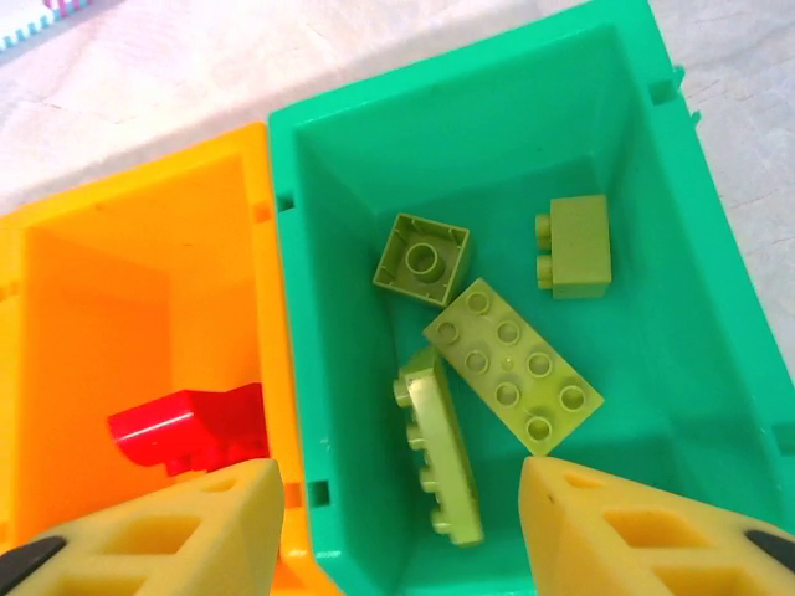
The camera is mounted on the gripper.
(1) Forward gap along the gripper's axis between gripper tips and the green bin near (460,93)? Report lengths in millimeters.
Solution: Looks like 98 mm.
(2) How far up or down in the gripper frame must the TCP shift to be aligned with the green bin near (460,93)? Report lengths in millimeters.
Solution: Move the gripper 63 mm up.
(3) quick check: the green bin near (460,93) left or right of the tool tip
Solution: I'm going with right.
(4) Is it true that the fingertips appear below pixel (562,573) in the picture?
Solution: No.
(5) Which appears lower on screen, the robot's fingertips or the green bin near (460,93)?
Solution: In the picture, the robot's fingertips appear lower than the green bin near (460,93).
